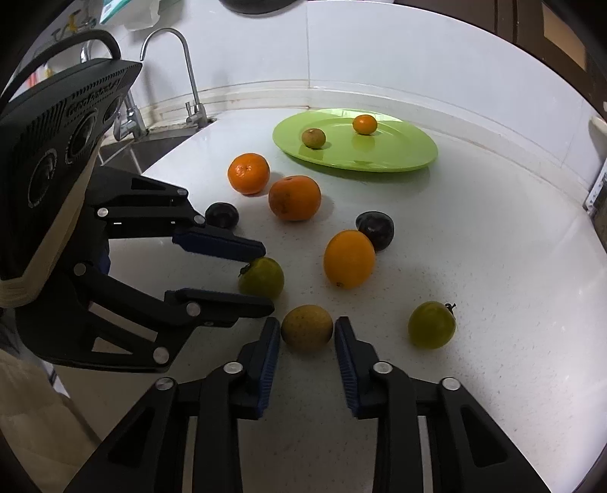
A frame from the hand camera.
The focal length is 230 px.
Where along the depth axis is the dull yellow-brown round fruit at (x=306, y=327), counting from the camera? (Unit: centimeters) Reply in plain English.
From where the picture was taken, the dull yellow-brown round fruit at (x=306, y=327) is about 10.9 centimeters away.
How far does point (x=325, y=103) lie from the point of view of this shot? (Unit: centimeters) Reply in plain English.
In this image, the depth of point (x=325, y=103) is roughly 37.5 centimeters.
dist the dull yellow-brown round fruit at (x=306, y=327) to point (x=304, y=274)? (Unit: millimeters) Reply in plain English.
As the crow flies, the dull yellow-brown round fruit at (x=306, y=327) to point (x=304, y=274) is 52 millimeters.
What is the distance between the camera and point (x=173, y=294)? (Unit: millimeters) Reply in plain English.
Point (x=173, y=294) sits 97 millimeters from the camera.
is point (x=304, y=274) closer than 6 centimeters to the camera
No
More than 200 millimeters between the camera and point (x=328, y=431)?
No
